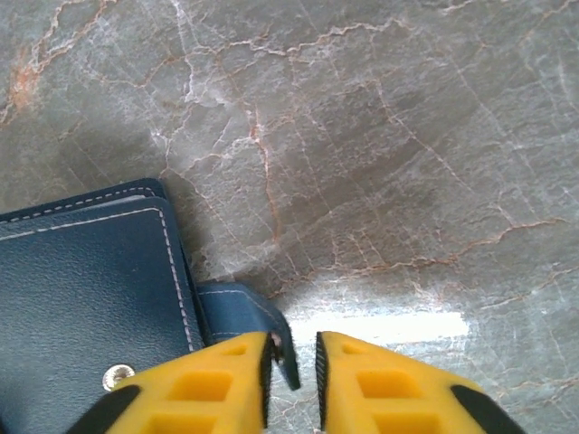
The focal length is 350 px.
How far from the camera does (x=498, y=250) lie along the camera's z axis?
4.06 inches

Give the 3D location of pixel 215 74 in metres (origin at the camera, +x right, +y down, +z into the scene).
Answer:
(-0.024, -0.042, 0.107)

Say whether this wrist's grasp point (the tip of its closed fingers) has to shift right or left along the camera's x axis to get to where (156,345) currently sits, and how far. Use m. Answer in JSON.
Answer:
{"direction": "left", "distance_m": 0.043}

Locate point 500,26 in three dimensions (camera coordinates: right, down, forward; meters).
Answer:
(0.053, -0.048, 0.090)

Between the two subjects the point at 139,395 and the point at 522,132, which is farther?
the point at 522,132

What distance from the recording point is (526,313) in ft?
0.35

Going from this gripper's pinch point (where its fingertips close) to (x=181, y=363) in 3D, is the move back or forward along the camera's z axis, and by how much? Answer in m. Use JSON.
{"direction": "back", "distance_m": 0.021}

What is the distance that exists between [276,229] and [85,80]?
80 mm

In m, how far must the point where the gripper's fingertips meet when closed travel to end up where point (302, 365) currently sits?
0.04

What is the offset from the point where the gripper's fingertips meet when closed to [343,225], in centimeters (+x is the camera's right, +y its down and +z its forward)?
(1.5, -3.2, 1.7)

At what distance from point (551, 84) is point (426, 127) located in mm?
32

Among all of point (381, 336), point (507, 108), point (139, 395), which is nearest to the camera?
point (139, 395)

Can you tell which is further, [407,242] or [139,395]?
[407,242]

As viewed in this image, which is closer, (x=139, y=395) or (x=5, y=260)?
(x=139, y=395)

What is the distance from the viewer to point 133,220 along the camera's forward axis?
0.10 metres

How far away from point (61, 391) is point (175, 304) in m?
0.05

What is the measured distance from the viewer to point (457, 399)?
59mm

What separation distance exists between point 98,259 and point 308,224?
0.06m

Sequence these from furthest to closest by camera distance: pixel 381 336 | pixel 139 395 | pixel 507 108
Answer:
pixel 381 336, pixel 507 108, pixel 139 395

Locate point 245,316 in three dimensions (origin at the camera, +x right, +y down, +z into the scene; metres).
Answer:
(-0.016, 0.034, 0.119)

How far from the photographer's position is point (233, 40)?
0.10 m

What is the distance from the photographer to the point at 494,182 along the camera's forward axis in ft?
0.32

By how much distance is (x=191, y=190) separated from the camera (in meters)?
0.12

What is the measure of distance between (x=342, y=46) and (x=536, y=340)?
0.345 ft

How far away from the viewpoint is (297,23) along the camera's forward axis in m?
0.10

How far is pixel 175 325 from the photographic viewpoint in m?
0.11

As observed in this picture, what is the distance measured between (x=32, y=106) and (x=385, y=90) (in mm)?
120
